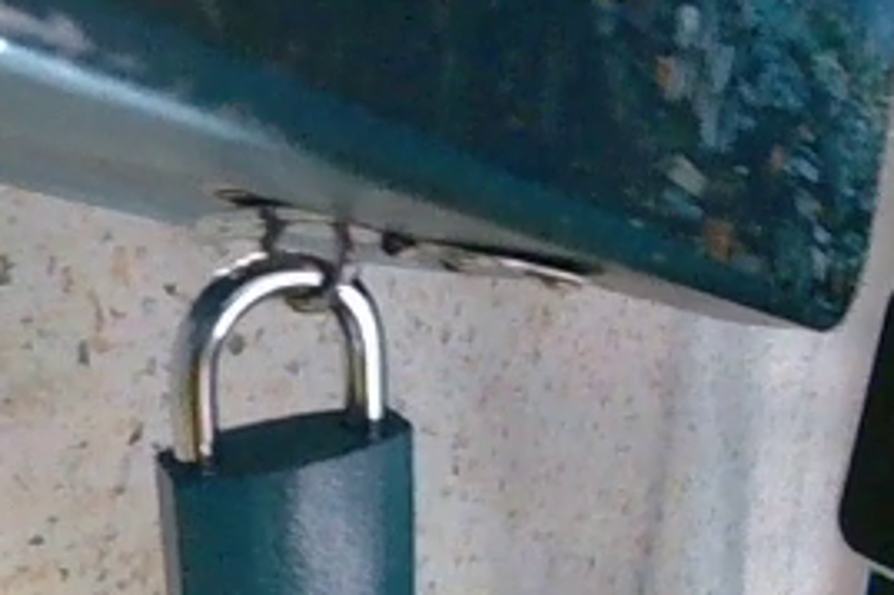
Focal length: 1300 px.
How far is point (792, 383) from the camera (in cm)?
45.5
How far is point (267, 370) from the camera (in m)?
0.192
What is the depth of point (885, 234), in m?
0.566
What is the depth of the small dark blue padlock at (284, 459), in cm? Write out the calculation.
Real span ≈ 2.5 cm
Endpoints: (157, 462), (412, 457)
Apparent span = sqrt((412 - 157)^2 + (462 - 457)^2) = 255 px
Depth = focal length * real span / apparent span = 1300 * 2.5 / 255 = 12.7 cm
